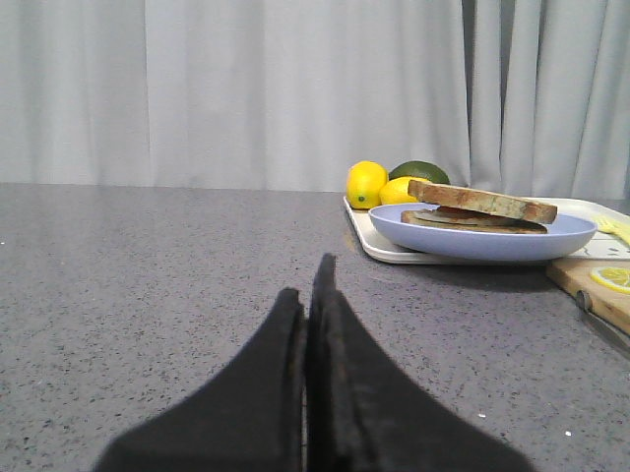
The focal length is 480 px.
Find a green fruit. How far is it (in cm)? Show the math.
Position in the image: (420, 172)
Edges: (393, 169), (446, 173)
Span in the image = sqrt((446 - 393)^2 + (173 - 169)^2) = 53 px
Actual span: about 7.4 cm
Depth = focal length * actual span / span in the image = 480 * 7.4 / 53 = 67.0 cm
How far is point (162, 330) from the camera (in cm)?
34.6
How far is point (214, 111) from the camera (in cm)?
76.0
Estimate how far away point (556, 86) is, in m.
0.782
